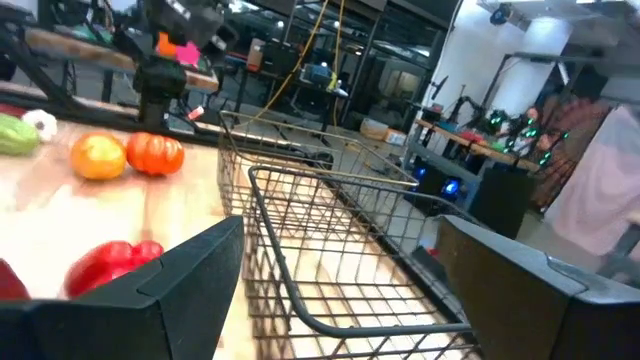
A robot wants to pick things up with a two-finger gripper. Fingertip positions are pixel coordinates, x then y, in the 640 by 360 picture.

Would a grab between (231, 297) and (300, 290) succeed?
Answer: Yes

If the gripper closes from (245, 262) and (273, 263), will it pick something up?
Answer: Yes

